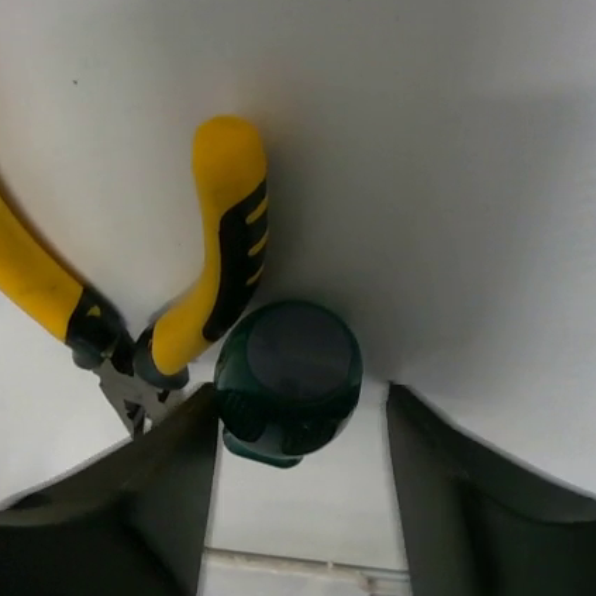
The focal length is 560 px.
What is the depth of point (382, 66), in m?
0.083
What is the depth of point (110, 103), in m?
0.099
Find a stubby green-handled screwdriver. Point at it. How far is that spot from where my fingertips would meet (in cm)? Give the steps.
Where the fingertips would meet: pixel (302, 393), depth: about 14.9 cm
Stubby green-handled screwdriver: pixel (290, 369), depth: about 12.2 cm
Ahead = object depth - fingertip depth = 12.2 - 14.9 = -2.7 cm
Right of the fingertips: about -0.2 cm
Down from the fingertips: about -0.9 cm
Distance = sqrt(ahead^2 + right^2 + down^2) = sqrt((-2.7)^2 + (-0.2)^2 + (-0.9)^2) = 2.9 cm
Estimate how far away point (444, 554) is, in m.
0.082
